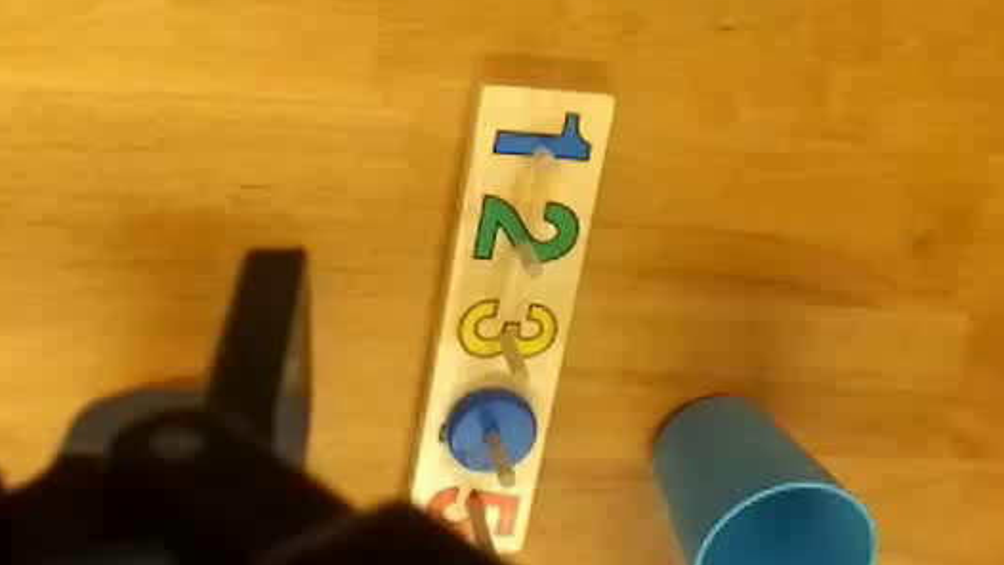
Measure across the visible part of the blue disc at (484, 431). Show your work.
True size ~ 4.0 cm
Endpoints: (439, 431), (537, 431)
Size in the image = 537 - 439 = 98 px
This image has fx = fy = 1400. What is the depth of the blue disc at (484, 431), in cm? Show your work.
Distance from the camera = focal length * true size / size in the image = 1400 * 4.0 / 98 = 57.1 cm
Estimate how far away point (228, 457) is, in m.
0.111
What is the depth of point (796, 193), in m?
0.583
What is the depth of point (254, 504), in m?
0.105
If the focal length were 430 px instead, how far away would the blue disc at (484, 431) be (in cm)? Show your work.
Distance from the camera = focal length * true size / size in the image = 430 * 4.0 / 98 = 17.6 cm
